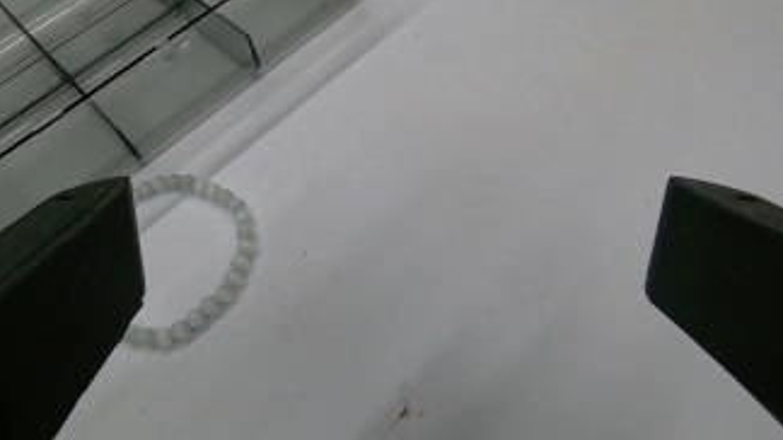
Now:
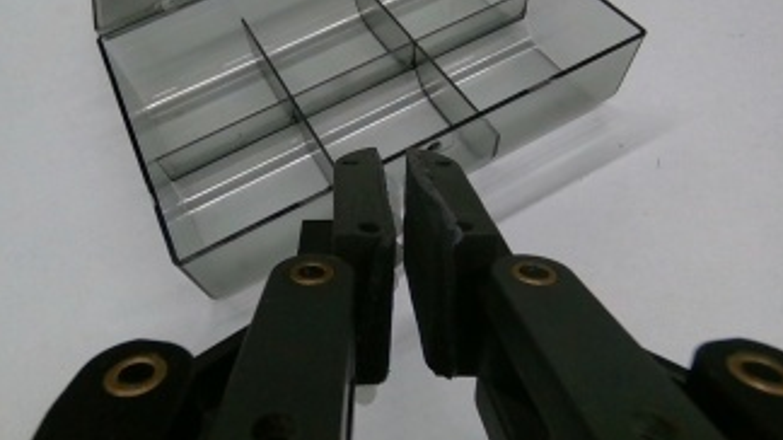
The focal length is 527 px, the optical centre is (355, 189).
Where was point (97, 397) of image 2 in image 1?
on the gripper
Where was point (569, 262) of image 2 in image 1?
[345, 139]
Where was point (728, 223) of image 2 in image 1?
[482, 70]
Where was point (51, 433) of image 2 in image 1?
on the gripper
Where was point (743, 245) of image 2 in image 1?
[496, 84]
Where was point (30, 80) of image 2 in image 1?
out of view
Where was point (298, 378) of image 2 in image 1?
on the gripper
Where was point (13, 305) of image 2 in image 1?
out of view
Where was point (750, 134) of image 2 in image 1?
out of view
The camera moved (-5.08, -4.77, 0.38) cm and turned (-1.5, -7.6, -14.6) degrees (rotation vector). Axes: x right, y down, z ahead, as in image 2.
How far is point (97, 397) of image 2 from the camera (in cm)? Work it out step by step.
Match in image 1: it moves with the camera, so can't triangulate
Depth ≈ 5.6 cm
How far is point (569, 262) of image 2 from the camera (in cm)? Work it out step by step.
Match in image 1: (345, 139)
Lens distortion: small
Corrected for the turn = (345, 139) rotated by (1.5, 7.6, 14.6) degrees = (429, 133)
Shift in x = 429 − 569 = -140 px
Pixels from centre = 429 − 355 = 74 px
Depth = (focal length × move right − pixels from centre × move ahead) / shift = (527 × (-5.08) − 74 × 0.38) / (-140) = (-2677.16 − 28.12) / (-140) = -2705.28 / (-140) = 19.3 cm
